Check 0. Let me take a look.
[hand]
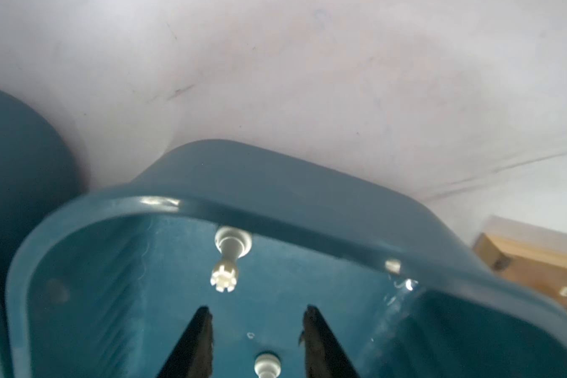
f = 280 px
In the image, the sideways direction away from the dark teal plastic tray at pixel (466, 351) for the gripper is left.
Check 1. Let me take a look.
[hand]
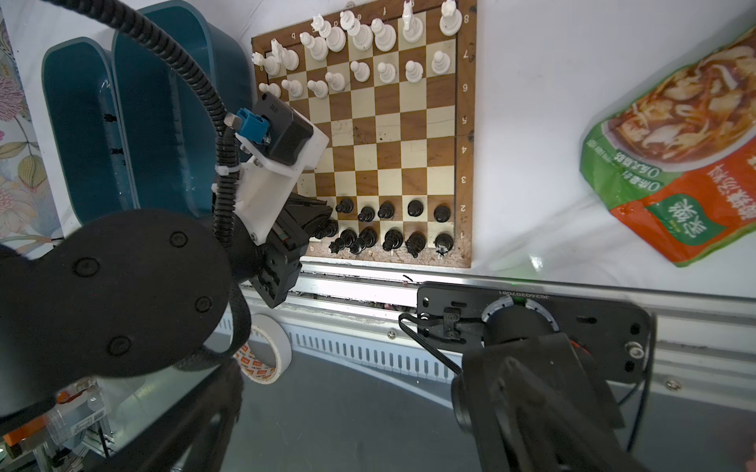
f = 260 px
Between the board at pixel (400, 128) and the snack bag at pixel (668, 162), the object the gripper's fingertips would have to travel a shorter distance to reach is the board.
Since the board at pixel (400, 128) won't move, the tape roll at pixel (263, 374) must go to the right in the image to meet it.
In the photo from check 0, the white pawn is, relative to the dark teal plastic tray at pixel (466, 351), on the left.
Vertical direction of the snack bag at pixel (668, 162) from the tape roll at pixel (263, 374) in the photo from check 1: up
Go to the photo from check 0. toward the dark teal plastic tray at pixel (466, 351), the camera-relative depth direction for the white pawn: closer
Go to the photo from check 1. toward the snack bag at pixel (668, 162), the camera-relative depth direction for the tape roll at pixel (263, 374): closer
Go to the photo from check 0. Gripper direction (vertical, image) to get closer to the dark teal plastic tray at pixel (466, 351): down.
